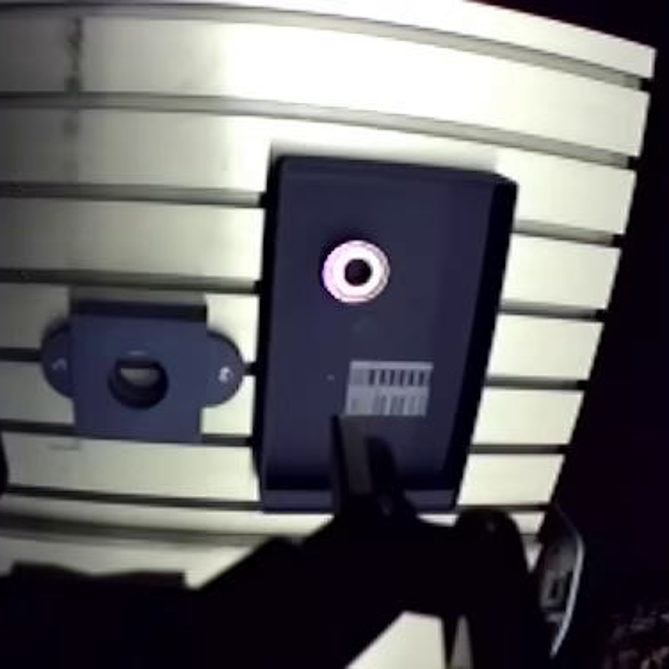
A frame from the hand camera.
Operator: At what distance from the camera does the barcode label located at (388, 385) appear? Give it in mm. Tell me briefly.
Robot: The distance from the camera to the barcode label located at (388, 385) is 405 mm.
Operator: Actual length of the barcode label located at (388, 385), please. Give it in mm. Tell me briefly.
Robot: At full length, the barcode label located at (388, 385) measures close to 49 mm.
